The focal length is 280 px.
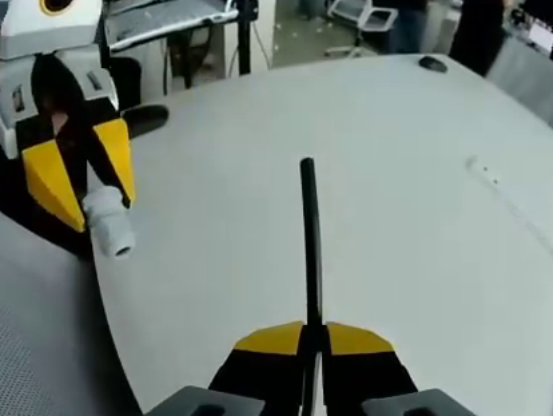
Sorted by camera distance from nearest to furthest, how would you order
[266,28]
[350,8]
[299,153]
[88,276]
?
1. [88,276]
2. [299,153]
3. [266,28]
4. [350,8]

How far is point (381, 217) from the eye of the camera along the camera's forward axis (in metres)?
0.340

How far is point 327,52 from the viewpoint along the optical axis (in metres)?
2.617

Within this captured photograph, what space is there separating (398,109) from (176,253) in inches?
19.49

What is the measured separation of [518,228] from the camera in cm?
32.5

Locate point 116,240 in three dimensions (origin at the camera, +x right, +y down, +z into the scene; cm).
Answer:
(-6.9, 1.5, 10.7)

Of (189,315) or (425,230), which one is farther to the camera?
(425,230)

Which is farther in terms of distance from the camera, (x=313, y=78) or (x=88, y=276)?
(x=313, y=78)

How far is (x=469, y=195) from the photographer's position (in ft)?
1.204

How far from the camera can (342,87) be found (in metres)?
0.565

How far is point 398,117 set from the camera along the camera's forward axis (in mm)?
500

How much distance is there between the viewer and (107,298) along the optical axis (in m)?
0.258

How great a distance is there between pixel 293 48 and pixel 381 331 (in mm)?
3021

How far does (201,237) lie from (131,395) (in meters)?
0.200

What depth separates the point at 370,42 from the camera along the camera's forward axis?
98.74 inches

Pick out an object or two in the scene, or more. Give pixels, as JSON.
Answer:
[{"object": "cable", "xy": [309, 244]}]

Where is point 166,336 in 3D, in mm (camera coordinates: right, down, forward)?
(-109, 125, 241)

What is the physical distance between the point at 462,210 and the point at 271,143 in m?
0.308
